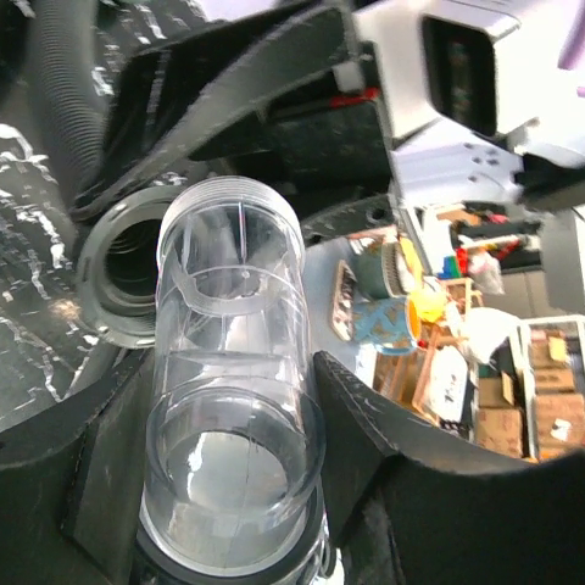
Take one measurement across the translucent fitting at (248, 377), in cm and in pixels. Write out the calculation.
Physical span ≈ 4.0 cm
Endpoints: (155, 372), (309, 381)
Span in the image = √((309 − 155)² + (381 − 372)²) = 154 px
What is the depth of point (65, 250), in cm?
42.3
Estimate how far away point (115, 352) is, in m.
0.457
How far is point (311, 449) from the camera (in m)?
0.112
